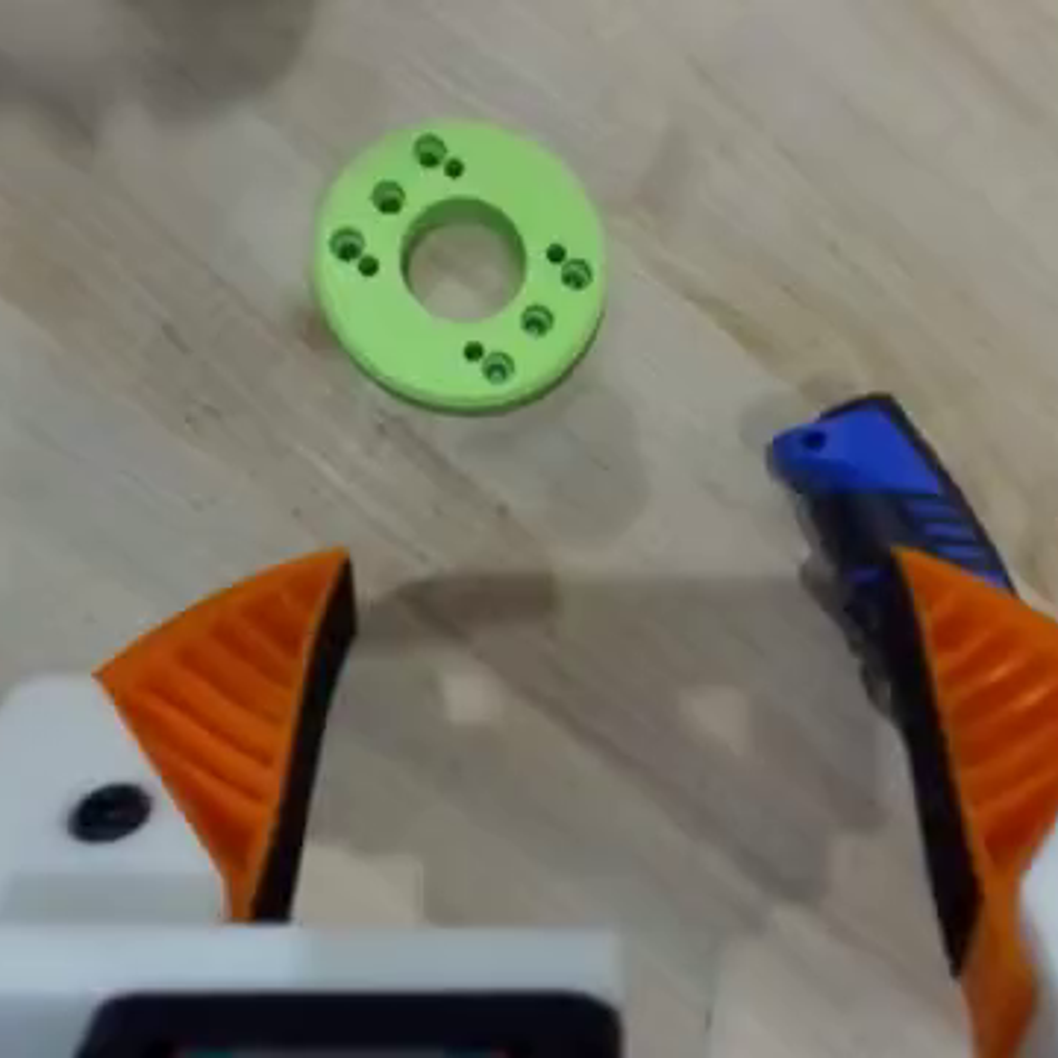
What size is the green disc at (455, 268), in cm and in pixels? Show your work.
Real size ≈ 8.6 cm
Opposite edges: (315, 268), (603, 268)
Apparent size = 603 - 315 = 288 px
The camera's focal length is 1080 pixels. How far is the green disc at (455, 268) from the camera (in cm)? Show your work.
Depth = focal length × real size / apparent size = 1080 × 8.6 / 288 = 32.2 cm
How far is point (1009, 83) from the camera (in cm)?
38.0
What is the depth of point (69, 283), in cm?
32.6
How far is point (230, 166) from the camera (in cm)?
33.5
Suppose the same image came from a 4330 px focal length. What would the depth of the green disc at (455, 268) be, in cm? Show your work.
Depth = focal length × real size / apparent size = 4330 × 8.6 / 288 = 129.3 cm
